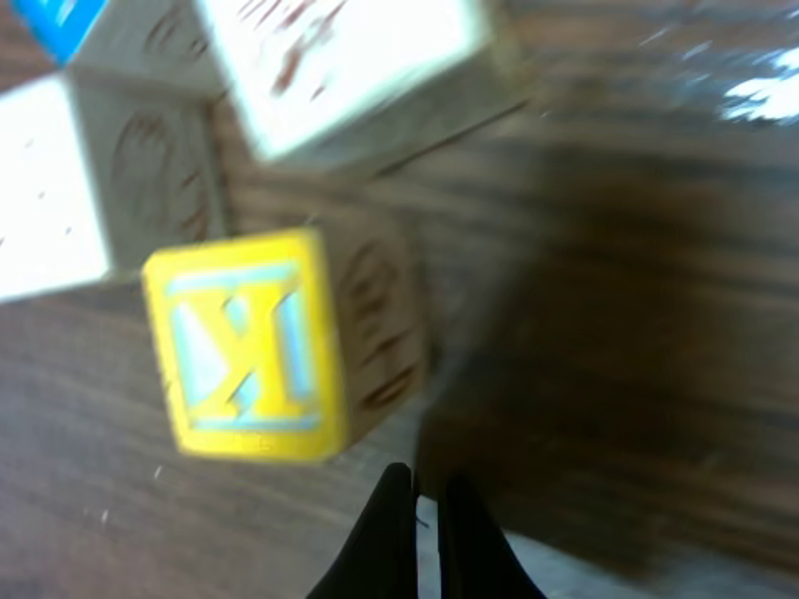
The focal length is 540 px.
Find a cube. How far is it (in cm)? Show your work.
Location: (82, 152)
Edges: (59, 73), (115, 280)
Apparent span = √((115 - 59)² + (280 - 73)²) = 214 px
True span ≈ 3.2 cm
Distance from the camera = focal length × true span / apparent span = 540 × 3.2 / 214 = 8.1 cm
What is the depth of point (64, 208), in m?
0.082
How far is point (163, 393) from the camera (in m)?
0.122
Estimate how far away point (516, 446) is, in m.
0.095
